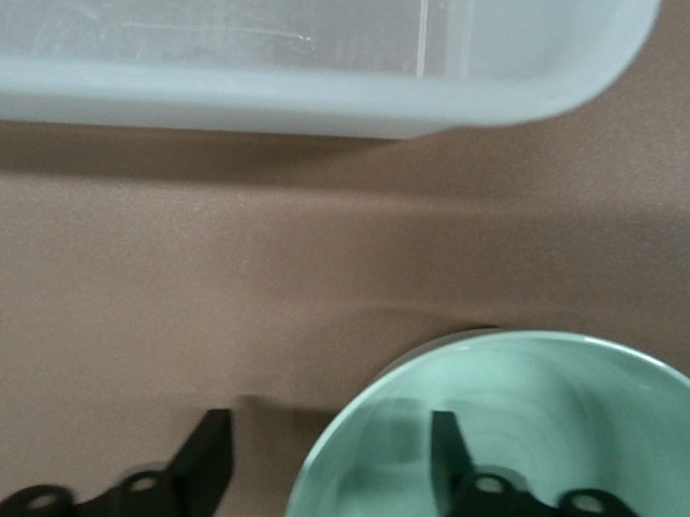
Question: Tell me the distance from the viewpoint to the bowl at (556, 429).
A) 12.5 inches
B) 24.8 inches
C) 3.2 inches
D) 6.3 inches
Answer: D

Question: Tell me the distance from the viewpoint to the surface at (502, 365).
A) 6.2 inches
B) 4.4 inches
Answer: A

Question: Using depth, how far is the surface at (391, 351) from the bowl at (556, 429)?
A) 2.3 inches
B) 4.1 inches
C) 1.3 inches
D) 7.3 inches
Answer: A

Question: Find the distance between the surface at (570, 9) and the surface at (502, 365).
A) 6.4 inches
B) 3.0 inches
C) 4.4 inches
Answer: C

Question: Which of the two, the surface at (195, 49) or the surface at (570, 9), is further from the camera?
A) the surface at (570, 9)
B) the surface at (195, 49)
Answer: B

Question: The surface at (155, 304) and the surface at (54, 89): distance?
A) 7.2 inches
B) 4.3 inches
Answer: B

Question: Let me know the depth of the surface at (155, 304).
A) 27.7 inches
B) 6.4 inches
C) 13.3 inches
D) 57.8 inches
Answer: B

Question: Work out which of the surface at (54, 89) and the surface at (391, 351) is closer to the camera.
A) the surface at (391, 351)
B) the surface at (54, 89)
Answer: B

